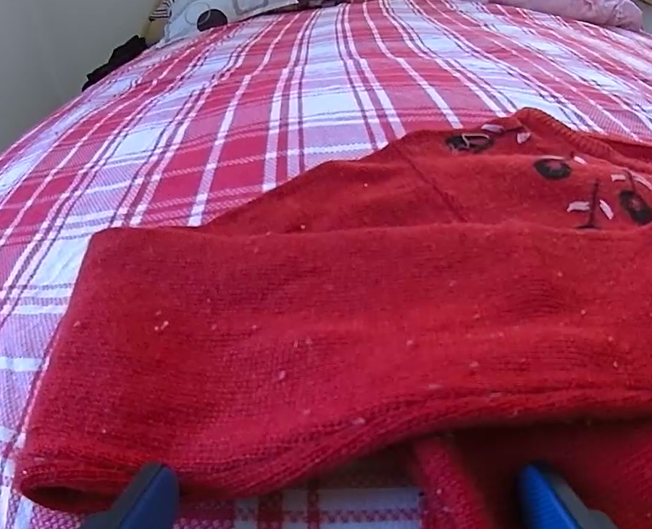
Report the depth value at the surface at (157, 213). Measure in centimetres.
24.9cm
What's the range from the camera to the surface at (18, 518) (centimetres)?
10.5cm
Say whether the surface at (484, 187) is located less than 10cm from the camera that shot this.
no
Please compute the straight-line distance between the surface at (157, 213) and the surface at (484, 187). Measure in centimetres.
18.1cm
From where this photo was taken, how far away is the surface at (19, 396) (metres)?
0.151m
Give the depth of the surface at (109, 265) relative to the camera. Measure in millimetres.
173mm
